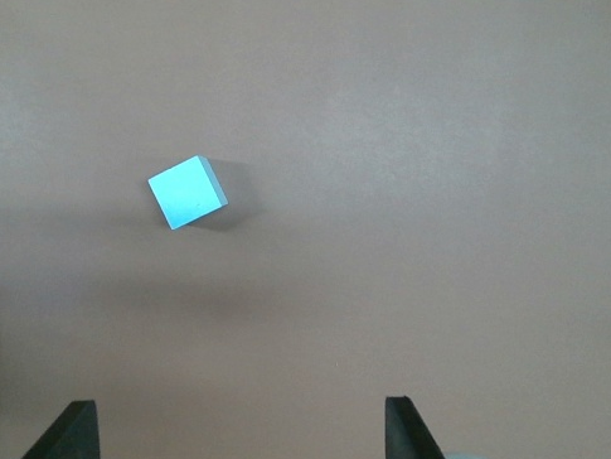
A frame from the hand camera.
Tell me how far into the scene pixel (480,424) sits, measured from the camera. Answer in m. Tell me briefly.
Roughly 0.596 meters.

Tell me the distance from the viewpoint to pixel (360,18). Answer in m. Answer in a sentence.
I'd estimate 0.545 meters.

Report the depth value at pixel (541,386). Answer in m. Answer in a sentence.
I'd say 0.592 meters.

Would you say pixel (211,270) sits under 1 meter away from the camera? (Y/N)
Y

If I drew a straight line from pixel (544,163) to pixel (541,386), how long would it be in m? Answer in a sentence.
I get 0.262 meters.

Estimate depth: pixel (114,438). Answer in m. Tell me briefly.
About 0.592 meters.

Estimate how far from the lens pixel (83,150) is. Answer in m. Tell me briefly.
Around 0.555 meters.

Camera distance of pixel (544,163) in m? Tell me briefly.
Somewhere near 0.564 meters.

